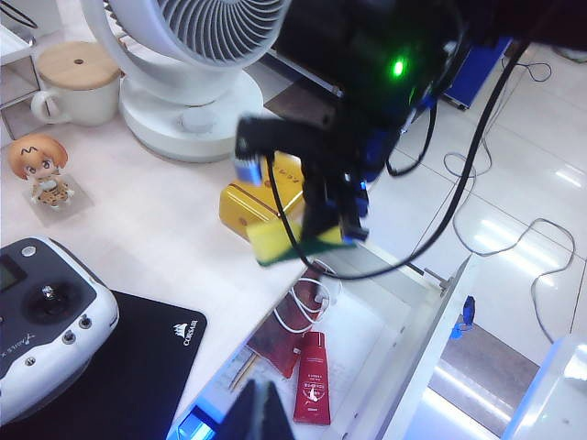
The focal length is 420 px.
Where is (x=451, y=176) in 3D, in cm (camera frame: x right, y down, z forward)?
(69.8, -20.8, 193.9)

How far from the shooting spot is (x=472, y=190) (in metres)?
1.901

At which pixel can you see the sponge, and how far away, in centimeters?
(285, 240), 39.5 centimeters

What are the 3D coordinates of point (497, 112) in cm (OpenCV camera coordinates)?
(110.0, -61.1, 234.8)

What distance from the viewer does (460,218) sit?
1774 mm

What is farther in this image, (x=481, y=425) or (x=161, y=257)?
(x=481, y=425)

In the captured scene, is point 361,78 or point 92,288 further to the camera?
point 92,288

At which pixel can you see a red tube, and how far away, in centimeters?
[314, 390], 59.2 centimeters

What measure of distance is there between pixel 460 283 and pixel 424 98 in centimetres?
37.7

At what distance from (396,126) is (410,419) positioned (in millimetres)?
339

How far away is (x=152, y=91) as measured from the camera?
0.564 metres

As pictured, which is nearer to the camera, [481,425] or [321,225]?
[321,225]

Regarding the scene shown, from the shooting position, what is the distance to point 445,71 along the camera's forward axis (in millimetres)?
289

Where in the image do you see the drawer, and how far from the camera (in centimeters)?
[417, 358], 53.8 centimeters

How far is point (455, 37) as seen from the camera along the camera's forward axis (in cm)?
25.7

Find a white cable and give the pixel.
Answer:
(298, 313)

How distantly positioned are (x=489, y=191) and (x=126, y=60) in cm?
176.8

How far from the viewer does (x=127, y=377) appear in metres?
0.415

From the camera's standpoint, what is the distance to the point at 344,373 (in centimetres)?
63.1

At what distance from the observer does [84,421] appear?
38.5 centimetres

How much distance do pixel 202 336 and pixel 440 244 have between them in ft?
4.510
